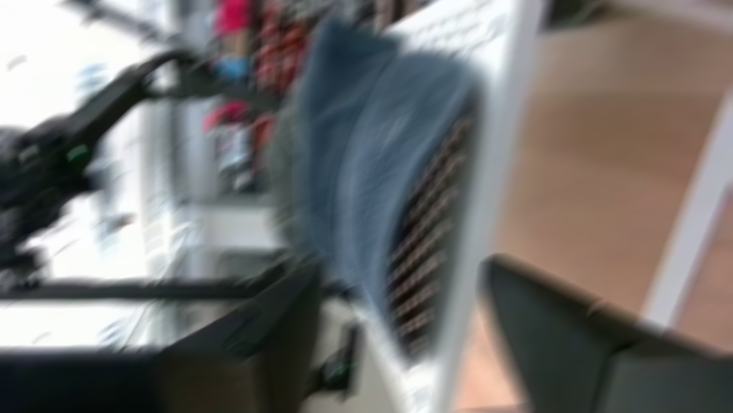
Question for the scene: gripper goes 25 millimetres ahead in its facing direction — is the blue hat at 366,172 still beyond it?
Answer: yes
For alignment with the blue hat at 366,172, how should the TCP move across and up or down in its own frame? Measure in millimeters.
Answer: left 11, then up 14
